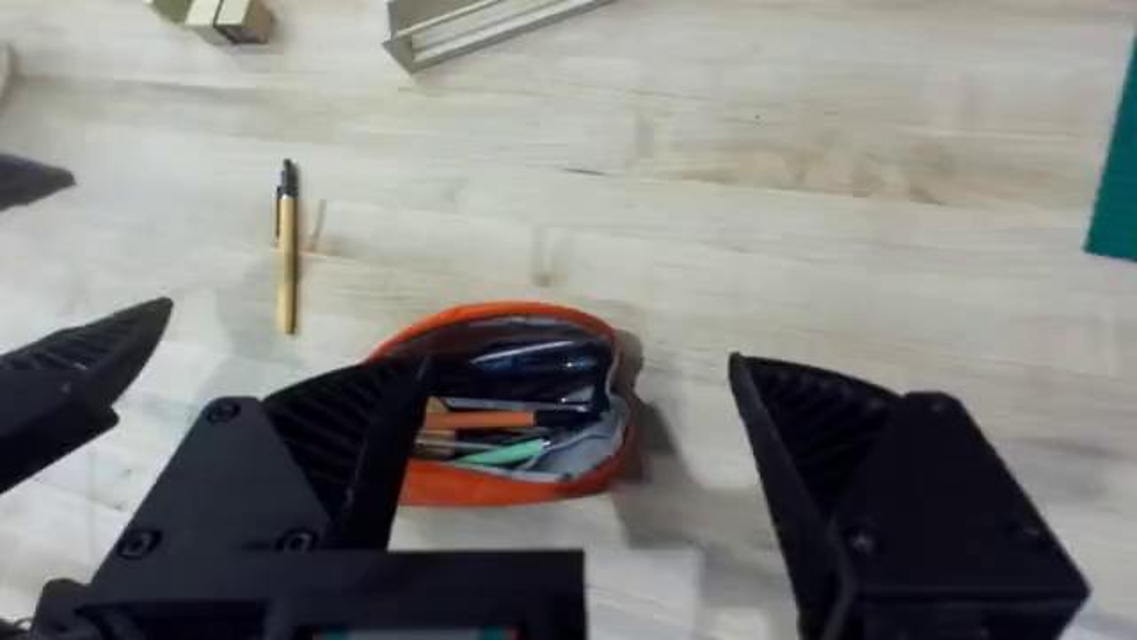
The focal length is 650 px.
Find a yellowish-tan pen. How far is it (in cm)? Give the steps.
Position in the image: (286, 189)
Edges: (287, 160), (287, 333)
Size in pixels = 333 − 160 = 173 px
Actual size ≈ 14.6 cm
Depth = focal length × actual size ÷ size in pixels = 650 × 14.6 ÷ 173 = 54.9 cm
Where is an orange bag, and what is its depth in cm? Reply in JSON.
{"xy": [574, 470], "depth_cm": 35.9}
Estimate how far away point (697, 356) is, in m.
0.42
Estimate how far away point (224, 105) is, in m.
0.58
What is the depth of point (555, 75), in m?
0.50
